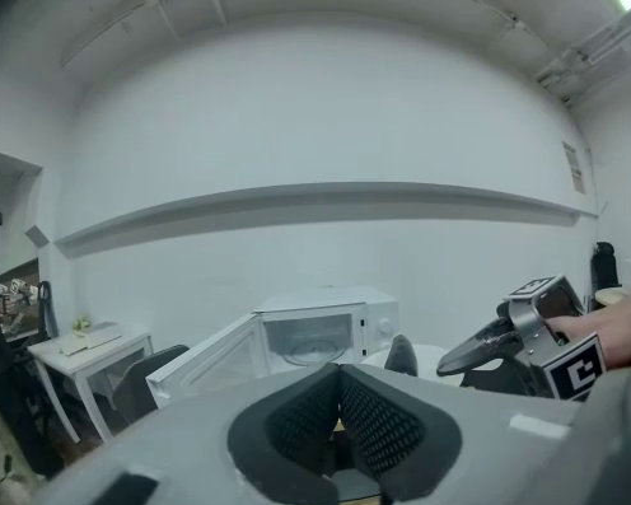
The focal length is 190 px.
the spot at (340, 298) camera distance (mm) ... 666
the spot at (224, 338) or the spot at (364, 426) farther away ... spot at (224, 338)
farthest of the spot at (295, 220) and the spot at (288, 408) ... spot at (295, 220)
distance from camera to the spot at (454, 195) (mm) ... 1019
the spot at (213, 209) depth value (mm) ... 1043
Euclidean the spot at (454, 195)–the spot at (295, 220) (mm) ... 997
